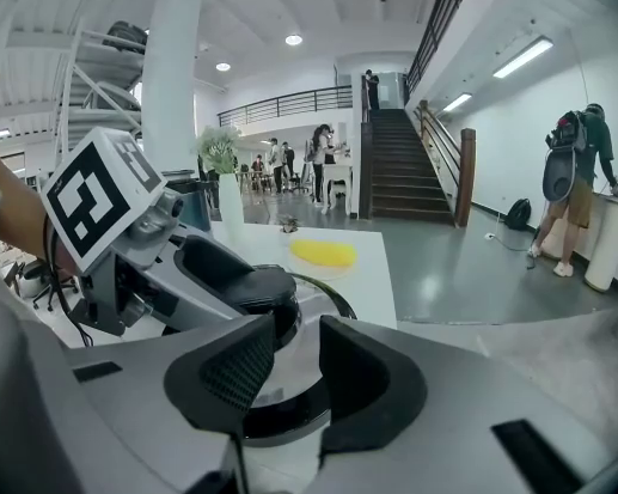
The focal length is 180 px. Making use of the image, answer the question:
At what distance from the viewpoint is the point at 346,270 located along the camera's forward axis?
388 mm

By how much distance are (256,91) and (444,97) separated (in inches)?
250.20

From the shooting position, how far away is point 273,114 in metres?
5.64

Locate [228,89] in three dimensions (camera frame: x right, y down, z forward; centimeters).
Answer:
(-320.6, -635.7, 534.0)

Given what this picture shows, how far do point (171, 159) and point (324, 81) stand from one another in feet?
22.87

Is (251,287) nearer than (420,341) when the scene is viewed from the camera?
No

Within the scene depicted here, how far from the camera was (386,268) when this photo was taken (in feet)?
1.28

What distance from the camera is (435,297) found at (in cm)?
105.9

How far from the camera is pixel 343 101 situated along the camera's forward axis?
508.1 centimetres

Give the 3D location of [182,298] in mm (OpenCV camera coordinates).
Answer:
(-86, 37, 107)

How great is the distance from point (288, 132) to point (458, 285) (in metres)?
6.71

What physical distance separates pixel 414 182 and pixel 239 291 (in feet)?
10.83

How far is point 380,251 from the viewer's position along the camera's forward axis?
46.8 cm

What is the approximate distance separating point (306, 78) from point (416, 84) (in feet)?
12.80

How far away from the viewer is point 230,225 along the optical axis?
1.827ft

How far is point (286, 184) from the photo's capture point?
18.173 ft

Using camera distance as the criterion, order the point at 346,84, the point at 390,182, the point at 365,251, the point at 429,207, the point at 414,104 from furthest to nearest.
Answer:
1. the point at 346,84
2. the point at 414,104
3. the point at 390,182
4. the point at 429,207
5. the point at 365,251

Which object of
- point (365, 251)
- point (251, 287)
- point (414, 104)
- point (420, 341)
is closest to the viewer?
point (420, 341)

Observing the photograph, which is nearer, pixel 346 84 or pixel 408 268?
pixel 408 268

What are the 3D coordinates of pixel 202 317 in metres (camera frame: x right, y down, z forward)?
(-0.075, 0.052, 0.115)

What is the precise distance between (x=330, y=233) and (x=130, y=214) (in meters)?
0.56

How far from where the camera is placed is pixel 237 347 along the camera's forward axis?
7.6 centimetres

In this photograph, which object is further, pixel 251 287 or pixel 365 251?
pixel 365 251
